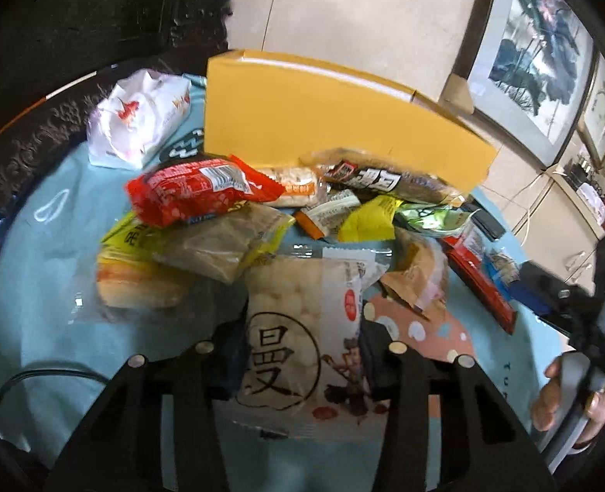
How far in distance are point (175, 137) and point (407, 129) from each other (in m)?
0.29

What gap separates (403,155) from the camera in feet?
0.68

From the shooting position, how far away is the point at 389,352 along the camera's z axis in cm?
7.1

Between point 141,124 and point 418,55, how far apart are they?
1.975 ft

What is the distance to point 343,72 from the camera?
31.6 cm

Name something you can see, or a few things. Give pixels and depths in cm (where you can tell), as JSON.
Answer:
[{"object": "yellow box", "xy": [331, 119], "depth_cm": 17.8}, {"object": "black circle", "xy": [300, 328], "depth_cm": 8.3}, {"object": "brown packet", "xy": [219, 248]}, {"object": "red packet", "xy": [192, 189], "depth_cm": 10.6}, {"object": "yellow packet", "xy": [370, 224], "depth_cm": 16.5}, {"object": "white tissue pack", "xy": [137, 111], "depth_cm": 19.4}]

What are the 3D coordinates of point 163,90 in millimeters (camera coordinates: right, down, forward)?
(-192, -214, 235)

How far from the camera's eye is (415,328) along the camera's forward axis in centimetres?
16.2

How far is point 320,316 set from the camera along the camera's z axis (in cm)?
8.5

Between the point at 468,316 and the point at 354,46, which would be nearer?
the point at 468,316

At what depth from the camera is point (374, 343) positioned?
79 millimetres

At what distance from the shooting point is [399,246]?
0.21 meters

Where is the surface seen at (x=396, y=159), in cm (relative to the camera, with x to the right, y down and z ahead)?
(9.3, -8.5, 21.1)

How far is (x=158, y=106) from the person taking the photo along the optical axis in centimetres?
22.2

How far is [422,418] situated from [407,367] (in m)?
0.02

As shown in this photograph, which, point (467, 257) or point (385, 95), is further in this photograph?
point (467, 257)

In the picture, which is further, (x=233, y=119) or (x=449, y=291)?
(x=449, y=291)

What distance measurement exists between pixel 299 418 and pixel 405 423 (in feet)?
0.13
